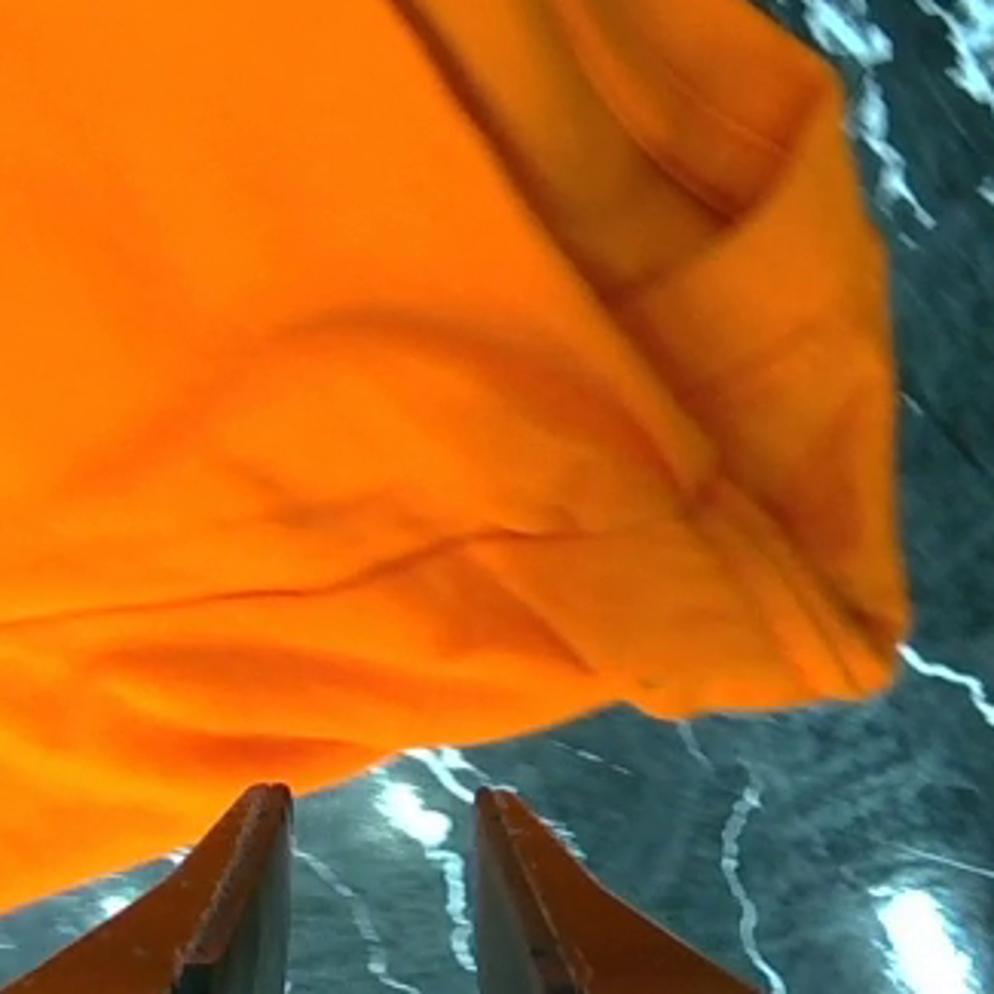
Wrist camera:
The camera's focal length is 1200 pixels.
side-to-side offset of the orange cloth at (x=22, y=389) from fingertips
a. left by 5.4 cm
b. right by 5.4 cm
a
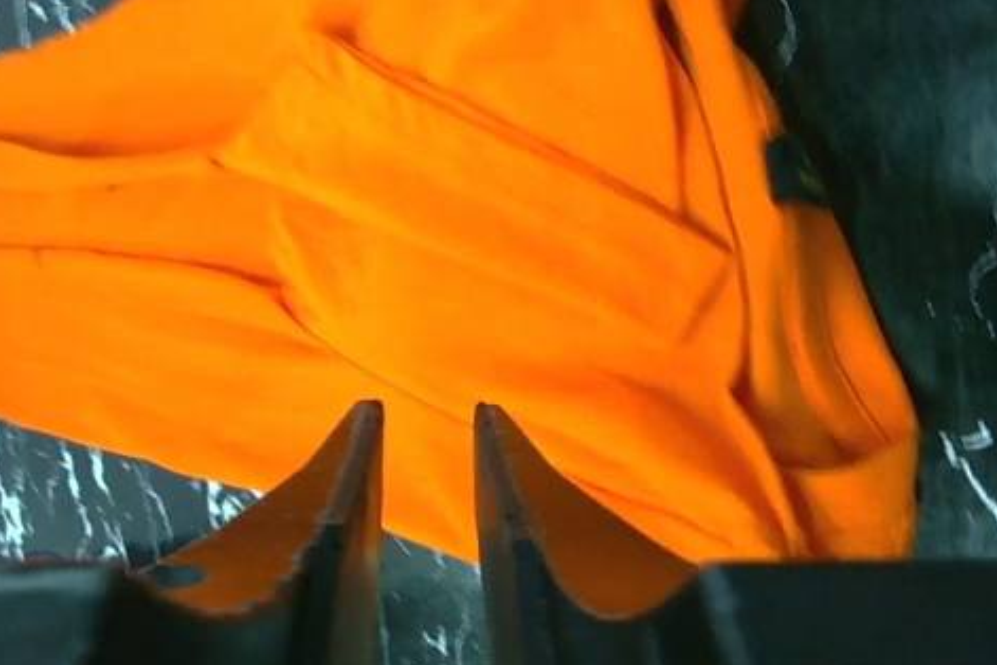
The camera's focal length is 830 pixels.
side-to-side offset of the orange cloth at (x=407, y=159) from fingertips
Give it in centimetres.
Left by 0.7 cm
